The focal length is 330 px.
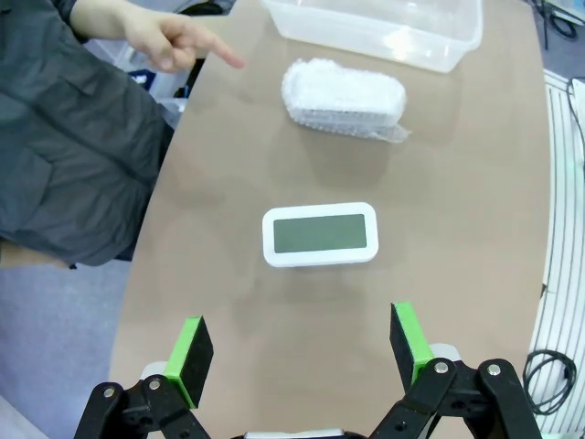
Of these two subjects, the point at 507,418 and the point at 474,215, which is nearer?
the point at 507,418

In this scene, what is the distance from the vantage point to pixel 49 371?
135.3 centimetres

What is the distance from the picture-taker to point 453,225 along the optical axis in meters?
0.417

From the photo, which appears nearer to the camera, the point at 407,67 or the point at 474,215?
the point at 474,215

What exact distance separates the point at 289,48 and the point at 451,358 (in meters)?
0.523

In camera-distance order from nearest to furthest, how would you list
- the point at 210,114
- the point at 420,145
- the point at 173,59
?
the point at 173,59, the point at 420,145, the point at 210,114

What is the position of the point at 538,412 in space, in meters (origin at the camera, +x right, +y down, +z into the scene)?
(0.465, 0.358, 0.432)

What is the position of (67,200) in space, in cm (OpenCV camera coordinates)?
(-34.6, -3.7, 42.3)

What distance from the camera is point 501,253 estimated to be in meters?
0.401

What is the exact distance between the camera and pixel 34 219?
1.252 ft

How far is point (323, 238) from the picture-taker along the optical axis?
387 millimetres

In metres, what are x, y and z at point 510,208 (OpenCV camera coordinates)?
(0.313, -0.024, 0.411)

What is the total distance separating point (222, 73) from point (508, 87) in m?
0.482

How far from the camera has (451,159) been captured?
1.421 feet

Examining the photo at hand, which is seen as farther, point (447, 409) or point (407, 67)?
point (407, 67)

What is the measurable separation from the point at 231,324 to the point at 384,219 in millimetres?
246

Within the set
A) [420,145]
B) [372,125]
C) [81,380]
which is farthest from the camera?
[81,380]

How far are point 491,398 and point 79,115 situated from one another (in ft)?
1.816

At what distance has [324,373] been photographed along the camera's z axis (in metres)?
0.400

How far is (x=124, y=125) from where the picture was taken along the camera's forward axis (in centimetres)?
49.6

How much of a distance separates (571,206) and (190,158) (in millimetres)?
739

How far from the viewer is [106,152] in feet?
1.541

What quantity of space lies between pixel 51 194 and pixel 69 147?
7.4 cm
